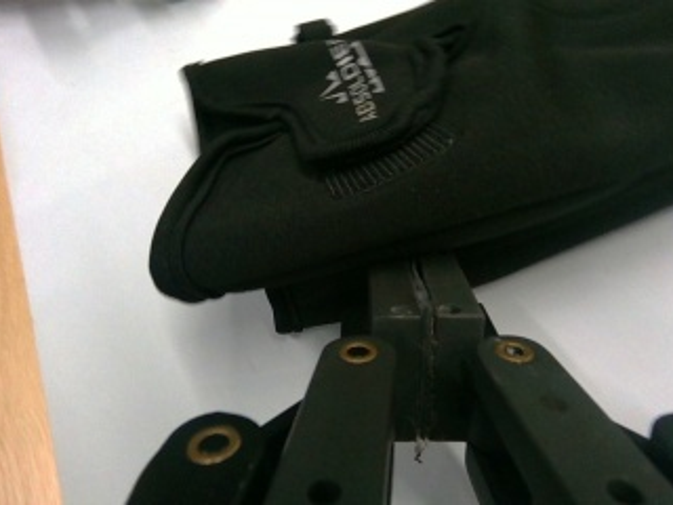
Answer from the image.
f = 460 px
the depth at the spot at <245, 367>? 4.6 inches
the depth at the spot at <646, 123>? 3.6 inches
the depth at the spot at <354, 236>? 3.4 inches
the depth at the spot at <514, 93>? 3.7 inches
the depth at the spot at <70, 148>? 6.6 inches
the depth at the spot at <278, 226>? 3.4 inches
